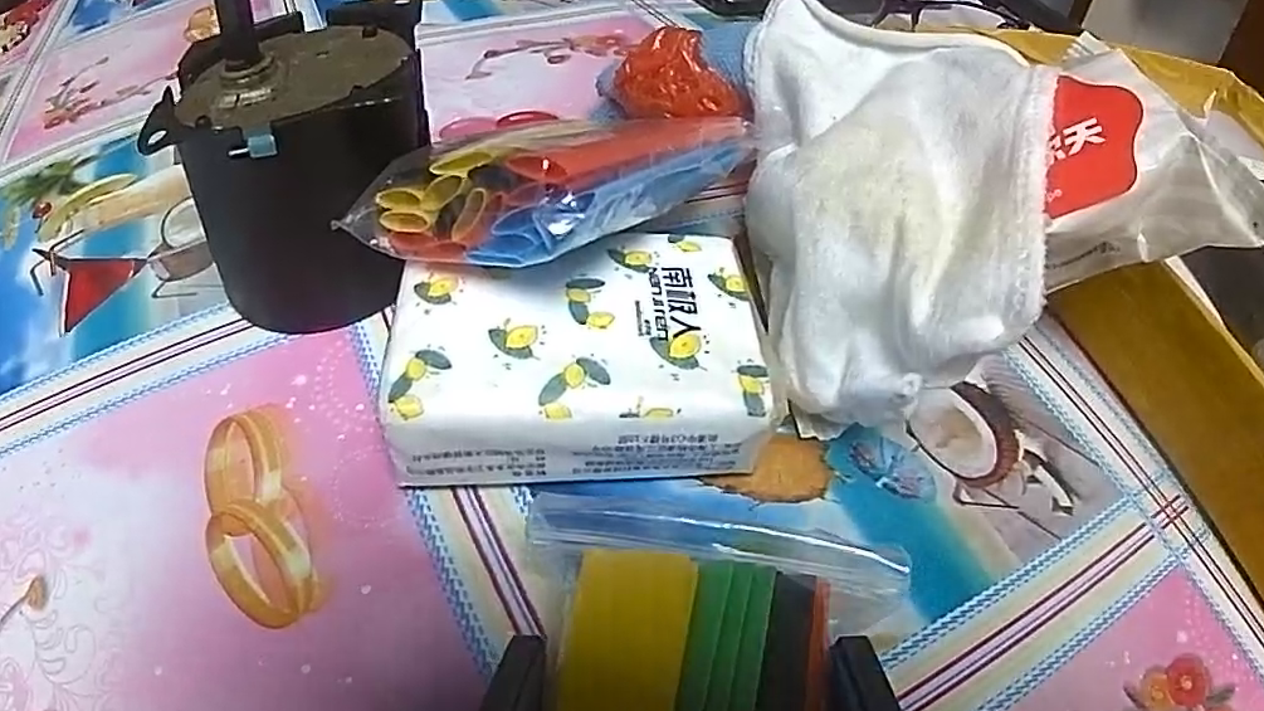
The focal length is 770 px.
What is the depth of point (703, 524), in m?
0.153
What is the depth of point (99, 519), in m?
0.132
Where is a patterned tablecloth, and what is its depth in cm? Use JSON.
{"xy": [67, 512], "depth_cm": 13.1}
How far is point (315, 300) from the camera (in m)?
0.162
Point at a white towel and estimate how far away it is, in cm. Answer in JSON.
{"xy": [897, 235], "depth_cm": 14.0}
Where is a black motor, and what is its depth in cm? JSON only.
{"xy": [299, 179], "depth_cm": 13.5}
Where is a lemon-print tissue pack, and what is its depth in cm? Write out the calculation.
Location: (582, 374)
Opposite edges: (383, 362), (762, 346)
Size in pixels = √((762 - 383)² + (362 - 346)²) = 379 px
True size ≈ 7.3 cm
Distance from the camera = focal length · true size / size in pixels = 770 · 7.3 / 379 = 14.8 cm
